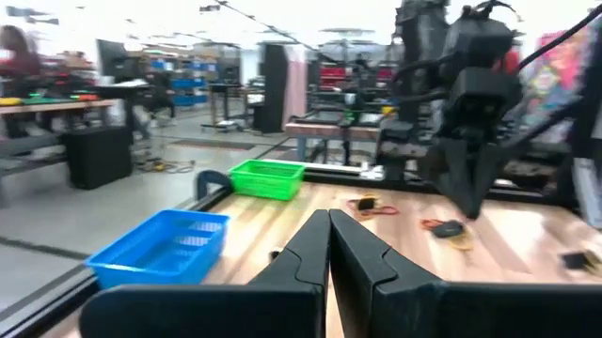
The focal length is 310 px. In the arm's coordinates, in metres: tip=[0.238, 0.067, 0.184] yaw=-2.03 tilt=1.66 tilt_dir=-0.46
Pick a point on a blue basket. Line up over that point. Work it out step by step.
Blue basket: at (166, 253)
Where the gripper would land: below the image
Error right in the image ≈ -0.211 m
Error up in the image ≈ 0.296 m
Image right, in the arm's axes = (cos(yaw), sin(yaw)) = (cos(-2.03), sin(-2.03)) = (-0.443, -0.896)
Image up, in the arm's axes = (-sin(yaw), cos(yaw)) = (0.896, -0.443)
Move = error right · image right + error up · image up = -0.211 · (-0.443, -0.896) + 0.296 · (0.896, -0.443) = (0.359, 0.058) m
Goal = tip + move = (0.238, 0.067) + (0.359, 0.058) = (0.597, 0.125) m
Distance to move = √(0.359² + 0.058²) = 0.364 m
Lined up to begin with (within 0.02 m)? 0.364 ≥ 0.02, so no
